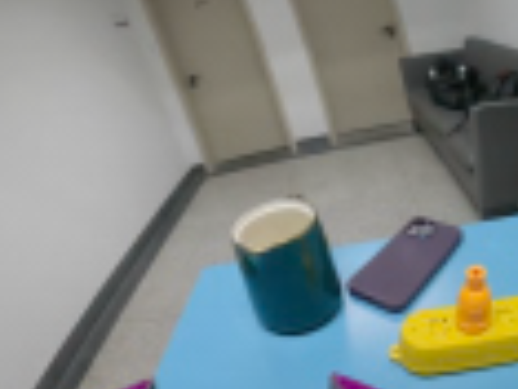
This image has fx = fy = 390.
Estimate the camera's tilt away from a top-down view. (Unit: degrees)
67°.
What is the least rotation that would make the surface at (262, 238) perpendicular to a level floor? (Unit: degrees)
87°.
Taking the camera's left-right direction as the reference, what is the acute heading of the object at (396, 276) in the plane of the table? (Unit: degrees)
40°.
